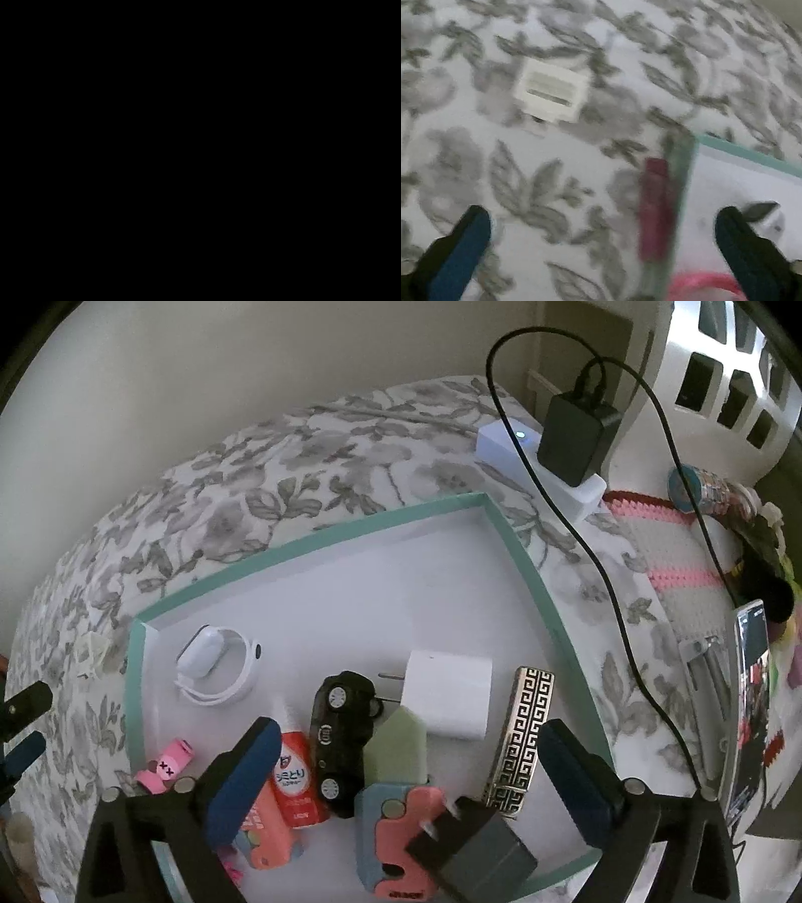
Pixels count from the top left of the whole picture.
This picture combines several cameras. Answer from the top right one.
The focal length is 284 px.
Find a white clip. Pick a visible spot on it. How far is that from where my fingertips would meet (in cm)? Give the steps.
Where the fingertips would meet: at (600, 204), depth: about 13.1 cm
White clip: at (551, 90), depth: about 20.6 cm
Ahead = object depth - fingertip depth = 20.6 - 13.1 = 7.5 cm
Right of the fingertips: about -3.6 cm
Down from the fingertips: about -6.4 cm
Total distance = sqrt(ahead^2 + right^2 + down^2) = sqrt(7.5^2 + (-3.6)^2 + (-6.4)^2) = 10.5 cm
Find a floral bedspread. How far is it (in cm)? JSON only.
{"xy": [418, 72], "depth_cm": 21.4}
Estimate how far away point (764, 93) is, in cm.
28.3
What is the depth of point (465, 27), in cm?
24.0
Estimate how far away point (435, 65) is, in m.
0.220
